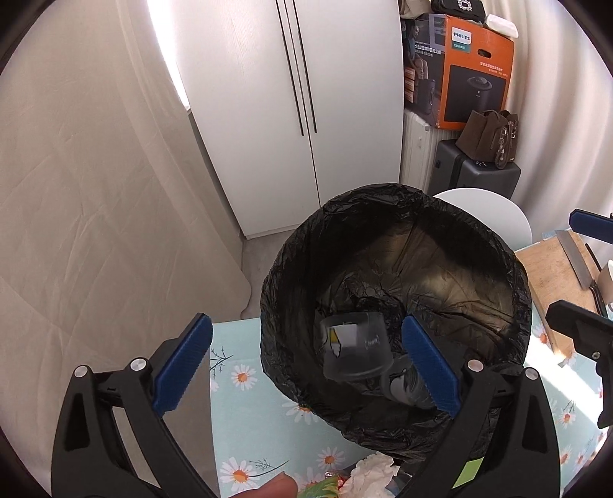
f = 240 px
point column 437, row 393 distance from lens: 66 mm
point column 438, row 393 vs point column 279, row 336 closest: point column 438, row 393
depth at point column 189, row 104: 806 mm
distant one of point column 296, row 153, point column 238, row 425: point column 296, row 153
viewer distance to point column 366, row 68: 797 mm
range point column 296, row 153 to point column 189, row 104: 584 mm
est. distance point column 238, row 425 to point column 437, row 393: 312 mm
